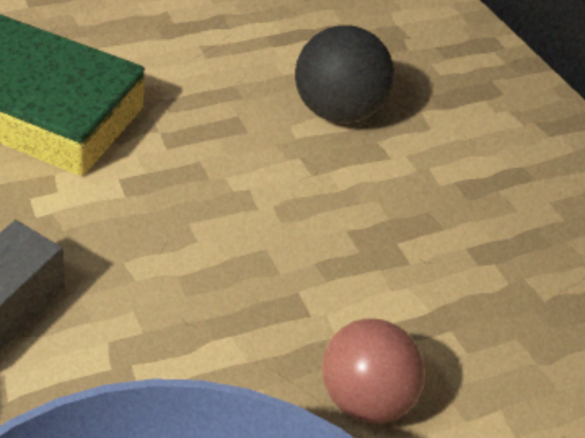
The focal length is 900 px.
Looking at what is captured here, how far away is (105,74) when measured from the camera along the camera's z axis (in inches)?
19.33

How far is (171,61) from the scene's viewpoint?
0.556 m

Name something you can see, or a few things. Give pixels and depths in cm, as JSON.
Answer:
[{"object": "ball", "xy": [344, 74], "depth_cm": 49.5}]

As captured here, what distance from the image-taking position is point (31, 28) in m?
0.511

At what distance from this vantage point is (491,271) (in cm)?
47.3

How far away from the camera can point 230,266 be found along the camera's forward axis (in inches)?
17.75

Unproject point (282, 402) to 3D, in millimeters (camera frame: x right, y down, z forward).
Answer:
(-4, 63, 322)

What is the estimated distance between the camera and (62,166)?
476 millimetres

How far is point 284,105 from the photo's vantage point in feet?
1.776

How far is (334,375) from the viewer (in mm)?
382
